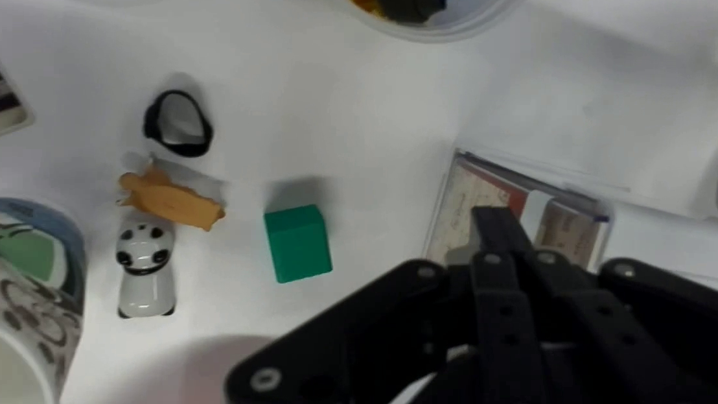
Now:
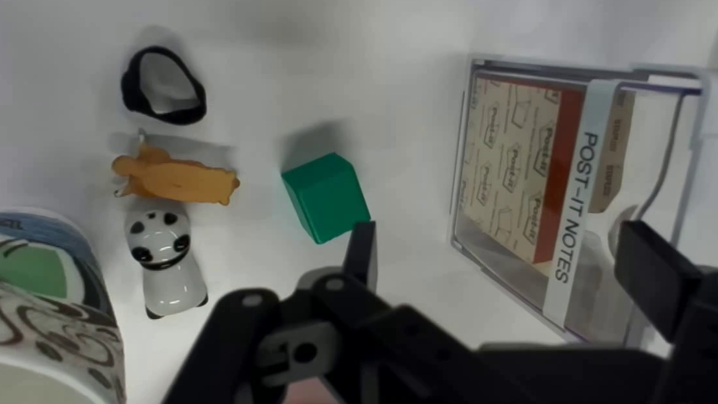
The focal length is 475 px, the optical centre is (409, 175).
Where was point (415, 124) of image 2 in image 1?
[395, 193]
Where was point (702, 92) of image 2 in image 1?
[608, 220]
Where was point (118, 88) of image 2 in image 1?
[141, 117]
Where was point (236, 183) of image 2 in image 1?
[221, 214]
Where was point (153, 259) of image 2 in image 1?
[133, 265]
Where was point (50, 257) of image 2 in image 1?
[46, 245]
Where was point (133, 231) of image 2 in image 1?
[123, 237]
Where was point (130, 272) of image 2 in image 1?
[114, 272]
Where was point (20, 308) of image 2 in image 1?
[4, 281]
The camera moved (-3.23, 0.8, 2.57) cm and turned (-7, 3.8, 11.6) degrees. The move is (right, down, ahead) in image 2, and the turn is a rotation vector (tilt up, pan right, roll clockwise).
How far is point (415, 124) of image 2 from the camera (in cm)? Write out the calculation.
Match in image 1: (395, 193)
Lens distortion: small
Without the rotation = (395, 193) rotated by (7, -3.8, -11.6) degrees = (362, 141)
Disparity in x = 362 - 415 = -53 px
Pixels from centre = 362 - 409 = -47 px
Depth = (focal length * move right - pixels from centre * move ahead) / disparity = (475 * (-3.23) - (-47) * 2.57) / (-53) = (-1534.25 - (-120.79)) / (-53) = -1413.46 / (-53) = 26.7 cm
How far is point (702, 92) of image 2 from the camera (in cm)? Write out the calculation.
Match in image 1: (608, 220)
Lens distortion: small
Without the rotation = (608, 220) rotated by (7, -3.8, -11.6) degrees = (571, 125)
Disparity in x = 571 - 702 = -131 px
Pixels from centre = 571 - 409 = 162 px
Depth = (focal length * move right - pixels from centre * move ahead) / disparity = (475 * (-3.23) - 162 * 2.57) / (-131) = (-1534.25 - 416.34) / (-131) = -1950.59 / (-131) = 14.9 cm
